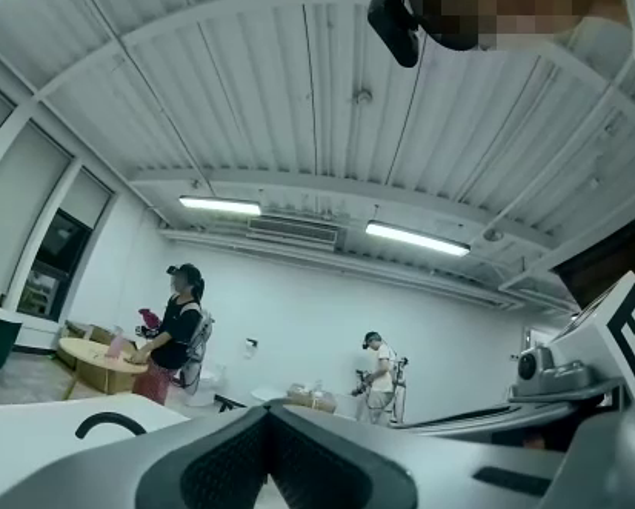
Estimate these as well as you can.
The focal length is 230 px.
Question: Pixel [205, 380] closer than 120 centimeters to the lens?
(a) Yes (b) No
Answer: (b)

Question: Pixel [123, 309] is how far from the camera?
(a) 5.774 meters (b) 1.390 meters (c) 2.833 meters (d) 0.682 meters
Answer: (c)

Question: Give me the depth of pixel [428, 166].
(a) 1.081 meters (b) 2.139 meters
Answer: (b)

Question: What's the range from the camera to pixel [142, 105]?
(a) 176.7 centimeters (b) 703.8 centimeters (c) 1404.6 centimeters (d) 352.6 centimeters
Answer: (a)

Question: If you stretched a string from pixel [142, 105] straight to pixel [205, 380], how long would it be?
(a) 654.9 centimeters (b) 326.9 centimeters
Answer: (b)

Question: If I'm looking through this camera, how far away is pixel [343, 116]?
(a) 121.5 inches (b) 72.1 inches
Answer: (b)

